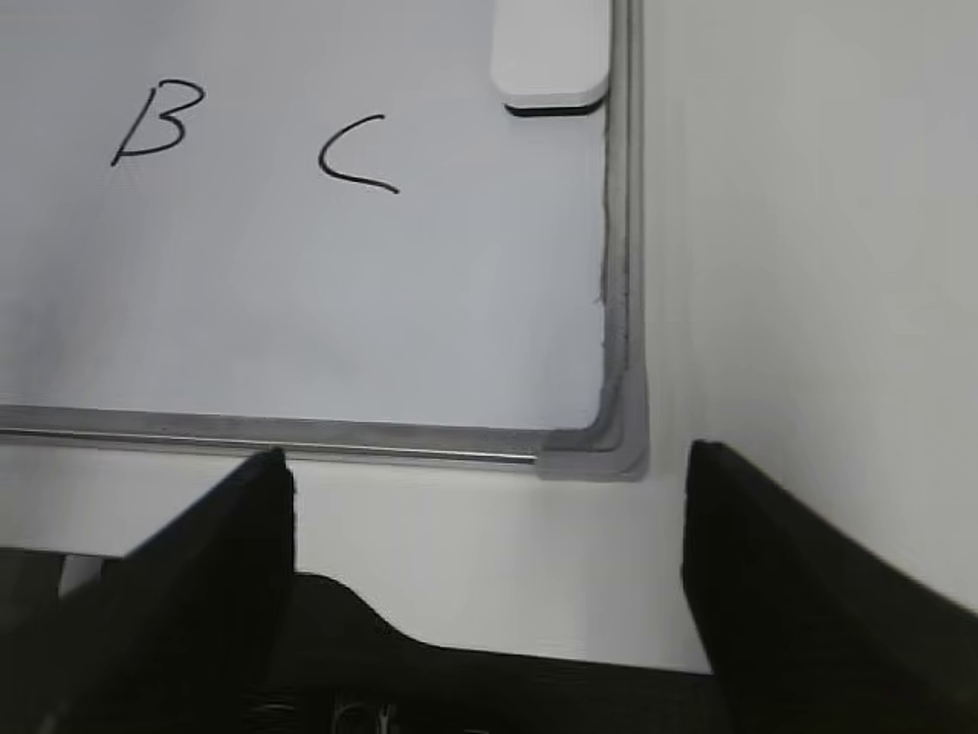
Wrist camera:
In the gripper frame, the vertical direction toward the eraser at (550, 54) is up.
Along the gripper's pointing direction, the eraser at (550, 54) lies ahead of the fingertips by 30.9 centimeters.
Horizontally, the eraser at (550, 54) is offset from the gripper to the right.
